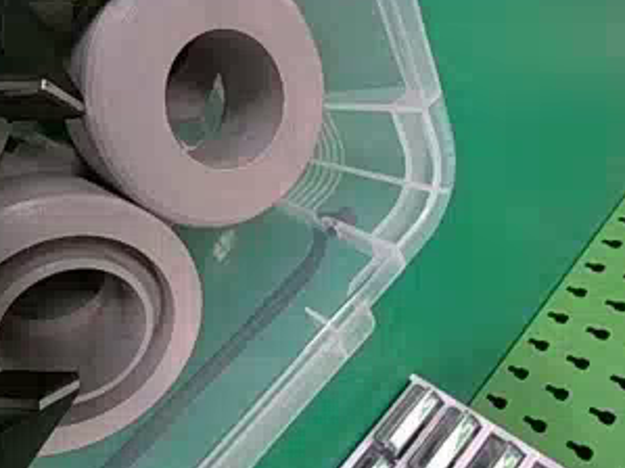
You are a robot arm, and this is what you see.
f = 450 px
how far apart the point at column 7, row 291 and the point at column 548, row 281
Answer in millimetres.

approx. 669 millimetres

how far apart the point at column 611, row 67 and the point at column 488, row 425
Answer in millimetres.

approx. 472 millimetres

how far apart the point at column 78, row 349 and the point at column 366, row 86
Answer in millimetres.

approx. 162 millimetres

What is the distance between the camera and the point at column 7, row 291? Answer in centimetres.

approx. 13.6 centimetres

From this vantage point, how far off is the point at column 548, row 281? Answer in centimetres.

approx. 65.0 centimetres

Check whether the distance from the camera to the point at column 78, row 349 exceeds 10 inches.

no

